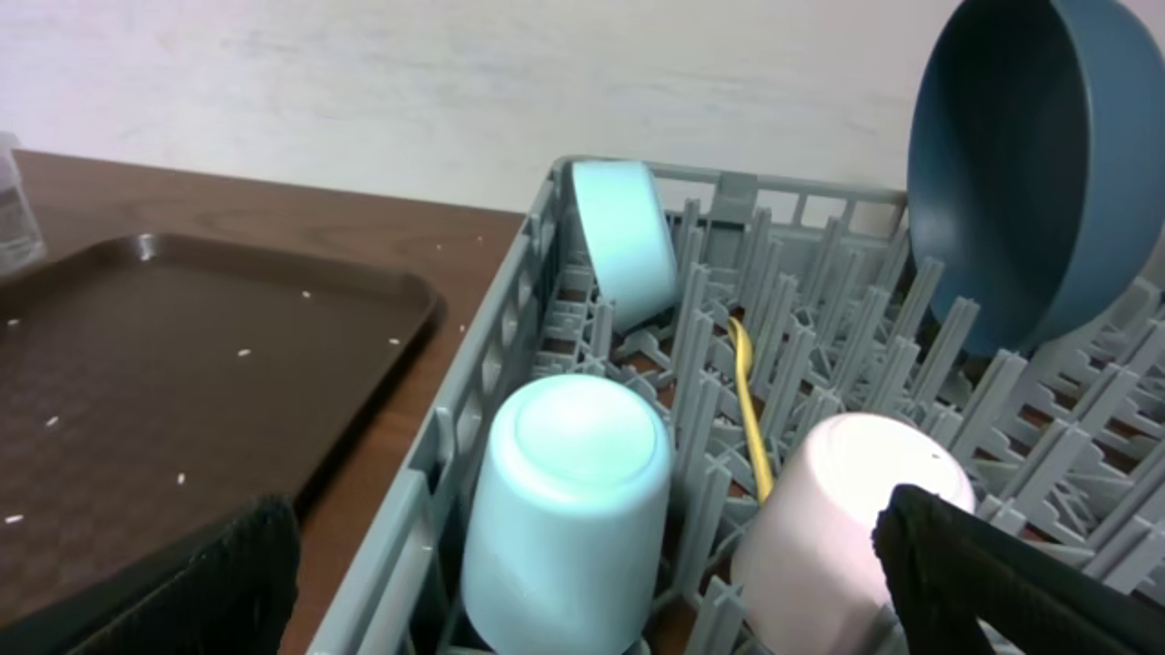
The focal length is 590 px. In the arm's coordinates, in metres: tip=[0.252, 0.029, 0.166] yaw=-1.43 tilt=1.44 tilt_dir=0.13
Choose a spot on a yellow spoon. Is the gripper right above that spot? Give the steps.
Yellow spoon: at (758, 455)
Spot straight below the gripper: below the picture
Gap right in the picture ~ 0.102 m
Gap up in the picture ~ 0.167 m
Picture right, in the arm's axes = (cos(yaw), sin(yaw)) = (cos(-1.43), sin(-1.43)) = (0.140, -0.990)
Picture up, in the arm's axes = (-sin(yaw), cos(yaw)) = (0.990, 0.140)
Move = gap right * picture right + gap up * picture up = 0.102 * (0.140, -0.990) + 0.167 * (0.990, 0.140) = (0.180, -0.078) m
Target = tip + move = (0.252, 0.029) + (0.180, -0.078) = (0.432, -0.049) m
Length of the move = sqrt(0.180**2 + (-0.078)**2) = 0.196 m
Lined up (within 0.02 m)? 0.196 >= 0.02, so no
